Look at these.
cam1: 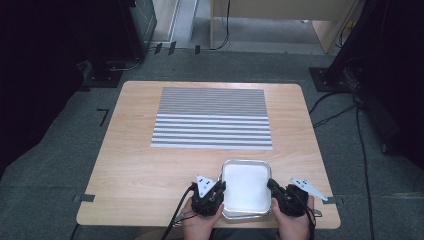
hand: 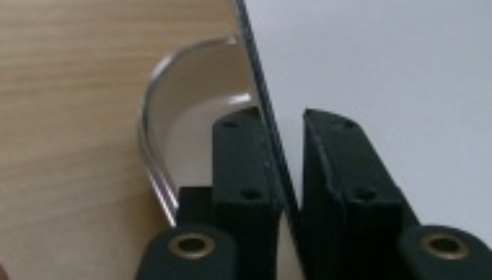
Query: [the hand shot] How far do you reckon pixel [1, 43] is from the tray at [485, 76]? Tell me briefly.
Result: Around 0.143 m.
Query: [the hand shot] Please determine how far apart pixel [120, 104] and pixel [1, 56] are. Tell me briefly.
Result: ~0.038 m
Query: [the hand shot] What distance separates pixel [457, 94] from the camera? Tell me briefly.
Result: Close to 0.156 m.
